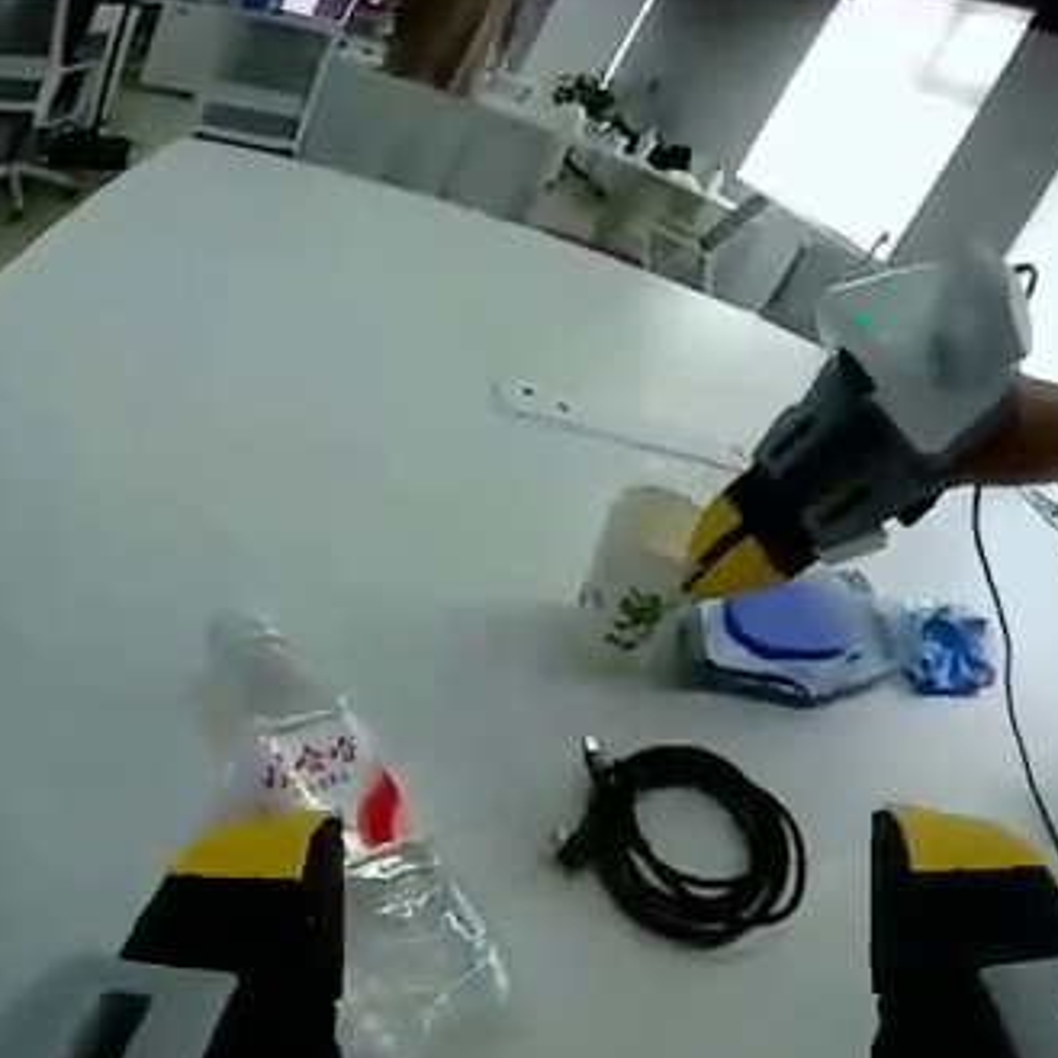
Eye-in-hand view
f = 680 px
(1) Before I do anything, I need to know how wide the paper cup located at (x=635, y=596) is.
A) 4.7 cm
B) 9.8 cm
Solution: A) 4.7 cm
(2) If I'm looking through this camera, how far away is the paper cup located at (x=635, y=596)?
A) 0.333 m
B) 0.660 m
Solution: A) 0.333 m
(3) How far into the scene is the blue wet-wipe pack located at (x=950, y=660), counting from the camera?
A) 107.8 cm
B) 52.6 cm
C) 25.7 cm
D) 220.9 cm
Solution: B) 52.6 cm
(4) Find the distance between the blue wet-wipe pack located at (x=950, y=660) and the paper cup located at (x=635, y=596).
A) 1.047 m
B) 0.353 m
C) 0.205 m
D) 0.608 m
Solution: B) 0.353 m
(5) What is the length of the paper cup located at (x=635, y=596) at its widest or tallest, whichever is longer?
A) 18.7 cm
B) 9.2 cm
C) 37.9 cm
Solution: B) 9.2 cm
